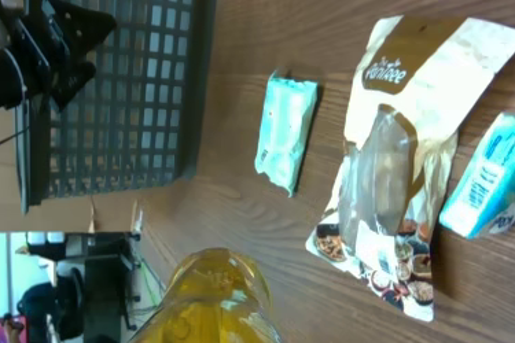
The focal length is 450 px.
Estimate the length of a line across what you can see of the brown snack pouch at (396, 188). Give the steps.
True size ≈ 20.5 cm
Edges: (366, 282), (451, 19)
Apparent size = √((451 − 366)² + (282 − 19)²) = 276 px
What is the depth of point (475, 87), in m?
0.277
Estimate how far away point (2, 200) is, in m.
0.948
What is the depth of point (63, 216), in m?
1.013
